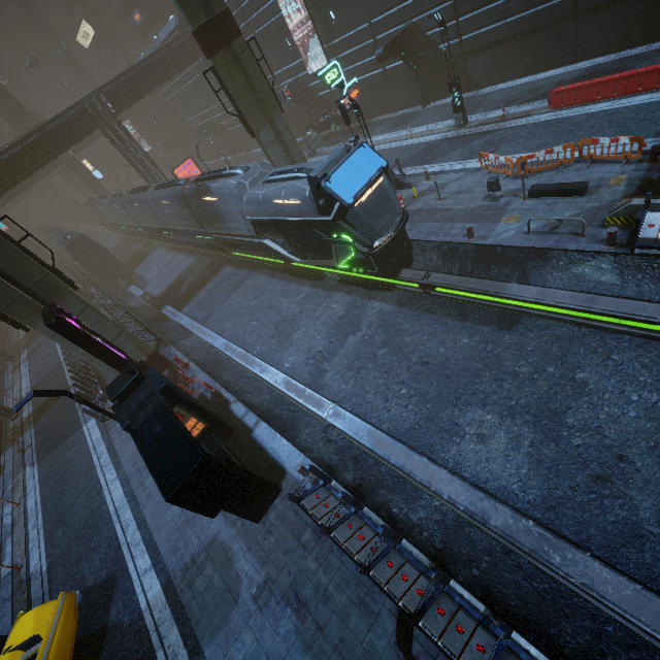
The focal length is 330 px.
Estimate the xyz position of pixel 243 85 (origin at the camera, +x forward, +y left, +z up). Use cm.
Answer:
(1661, 433, 1233)

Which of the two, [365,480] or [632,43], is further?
[632,43]

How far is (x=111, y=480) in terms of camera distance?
1383cm

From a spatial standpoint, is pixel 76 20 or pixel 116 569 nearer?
pixel 116 569

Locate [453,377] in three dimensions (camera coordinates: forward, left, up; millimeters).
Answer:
(10867, -4058, -1579)

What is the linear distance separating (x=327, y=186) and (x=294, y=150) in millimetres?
10222

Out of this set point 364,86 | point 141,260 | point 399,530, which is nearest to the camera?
point 399,530

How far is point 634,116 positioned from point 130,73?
40.4 meters

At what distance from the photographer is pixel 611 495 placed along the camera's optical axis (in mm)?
7336

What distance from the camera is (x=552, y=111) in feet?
53.2

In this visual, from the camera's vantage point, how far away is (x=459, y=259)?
1349cm

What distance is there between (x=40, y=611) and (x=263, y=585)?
6.36 meters

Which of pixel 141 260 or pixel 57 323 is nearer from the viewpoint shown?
pixel 57 323

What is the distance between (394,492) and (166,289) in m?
26.0

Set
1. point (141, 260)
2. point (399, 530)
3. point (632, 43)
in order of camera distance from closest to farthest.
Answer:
point (399, 530)
point (632, 43)
point (141, 260)

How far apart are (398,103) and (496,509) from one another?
28.9 m

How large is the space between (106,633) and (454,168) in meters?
22.7

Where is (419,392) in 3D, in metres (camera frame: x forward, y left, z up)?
(11.10, -3.00, -2.10)

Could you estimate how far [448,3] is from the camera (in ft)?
63.7

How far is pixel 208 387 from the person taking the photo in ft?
45.5

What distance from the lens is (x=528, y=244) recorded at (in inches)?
454

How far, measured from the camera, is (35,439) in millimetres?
19297

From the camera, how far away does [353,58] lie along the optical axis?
25.3 meters
